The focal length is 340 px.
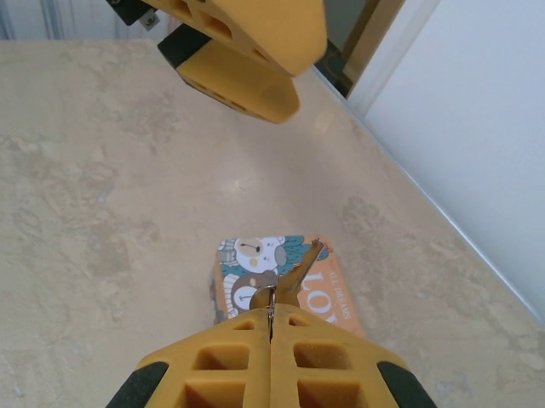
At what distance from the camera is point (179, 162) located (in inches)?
18.69

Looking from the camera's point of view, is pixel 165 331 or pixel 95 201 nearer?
pixel 165 331

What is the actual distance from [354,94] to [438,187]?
292 millimetres

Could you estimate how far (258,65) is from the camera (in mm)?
168

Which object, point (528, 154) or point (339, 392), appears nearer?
point (339, 392)

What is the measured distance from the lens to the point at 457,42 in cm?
57.8

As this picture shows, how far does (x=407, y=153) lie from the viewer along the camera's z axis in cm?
71.5

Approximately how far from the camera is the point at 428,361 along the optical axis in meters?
0.409

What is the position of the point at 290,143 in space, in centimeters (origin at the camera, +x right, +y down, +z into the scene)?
(3.5, -10.1, 57.6)

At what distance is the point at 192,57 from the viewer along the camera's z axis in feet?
0.557

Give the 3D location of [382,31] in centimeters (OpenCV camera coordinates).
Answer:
(23.4, -35.6, 69.3)

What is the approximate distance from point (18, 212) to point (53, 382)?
18.7cm

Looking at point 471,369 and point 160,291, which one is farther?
point 471,369

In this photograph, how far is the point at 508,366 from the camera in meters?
0.441

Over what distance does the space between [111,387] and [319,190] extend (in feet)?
1.208

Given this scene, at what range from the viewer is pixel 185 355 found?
0.219 ft

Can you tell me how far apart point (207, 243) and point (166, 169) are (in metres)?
0.125
